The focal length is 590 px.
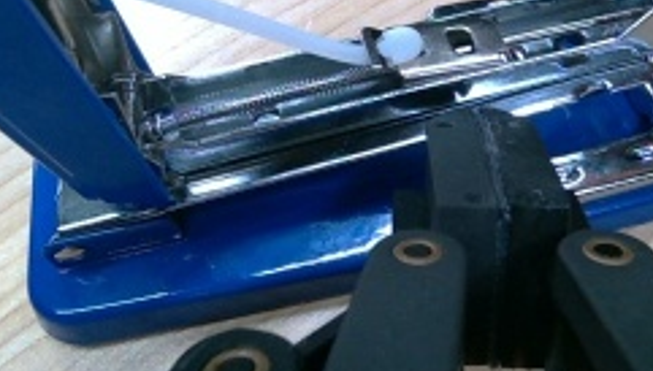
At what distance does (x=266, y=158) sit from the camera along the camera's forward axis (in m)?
0.104

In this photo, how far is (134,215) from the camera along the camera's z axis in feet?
0.354

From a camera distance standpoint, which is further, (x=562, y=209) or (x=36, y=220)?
(x=36, y=220)

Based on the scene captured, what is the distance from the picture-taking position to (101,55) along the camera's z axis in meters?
0.093

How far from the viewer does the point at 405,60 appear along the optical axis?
0.101m

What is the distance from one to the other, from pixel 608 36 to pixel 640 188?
3.1 cm

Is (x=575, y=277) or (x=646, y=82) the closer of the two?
(x=575, y=277)

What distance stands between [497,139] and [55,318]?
7.9cm

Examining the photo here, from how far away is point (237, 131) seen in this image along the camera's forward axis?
0.323 ft

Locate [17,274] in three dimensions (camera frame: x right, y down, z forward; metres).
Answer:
(-0.058, 0.017, 0.123)

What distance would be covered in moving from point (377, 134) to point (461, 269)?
42mm

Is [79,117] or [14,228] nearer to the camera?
[79,117]

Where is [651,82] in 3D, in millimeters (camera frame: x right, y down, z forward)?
(67, -21, 112)

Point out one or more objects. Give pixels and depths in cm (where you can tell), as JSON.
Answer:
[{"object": "white pusher rod", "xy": [196, 4]}, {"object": "blue stapler", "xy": [291, 245], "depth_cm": 10.9}]

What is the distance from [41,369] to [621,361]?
0.098m

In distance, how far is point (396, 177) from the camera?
3.91 inches

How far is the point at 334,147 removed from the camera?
0.105 meters

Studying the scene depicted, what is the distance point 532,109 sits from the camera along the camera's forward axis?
0.108 m
